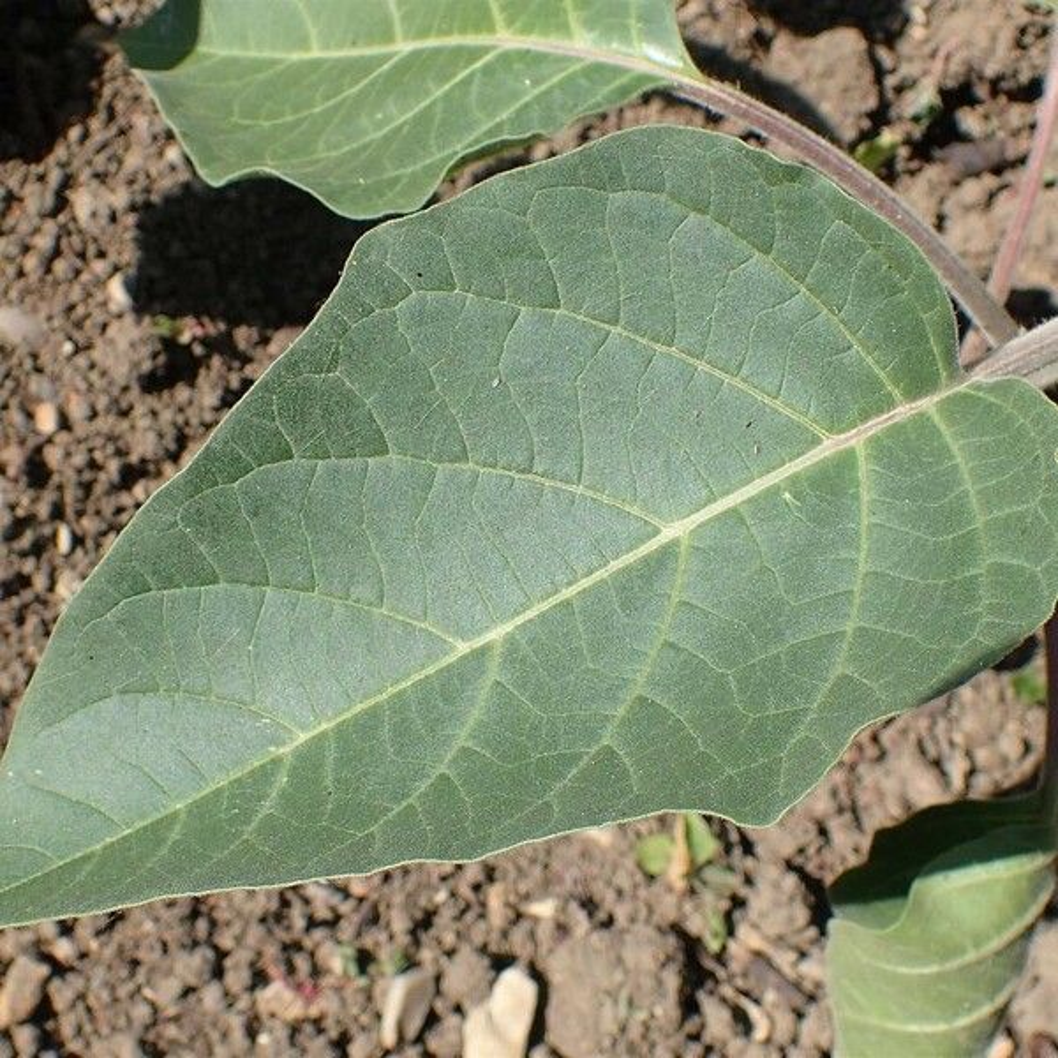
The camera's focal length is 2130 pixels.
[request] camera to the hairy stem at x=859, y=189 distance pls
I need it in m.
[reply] The camera is 0.279 m from the hairy stem at x=859, y=189.
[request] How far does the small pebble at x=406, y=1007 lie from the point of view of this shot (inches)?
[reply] Roughly 12.5 in.
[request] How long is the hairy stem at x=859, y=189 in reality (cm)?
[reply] Around 5.5 cm, longest side.
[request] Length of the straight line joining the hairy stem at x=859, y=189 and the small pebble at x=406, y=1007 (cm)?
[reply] Just about 13.7 cm.
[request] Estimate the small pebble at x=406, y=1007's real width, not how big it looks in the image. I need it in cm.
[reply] The small pebble at x=406, y=1007: about 0.6 cm.
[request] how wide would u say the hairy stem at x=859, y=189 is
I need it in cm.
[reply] It measures about 0.4 cm.
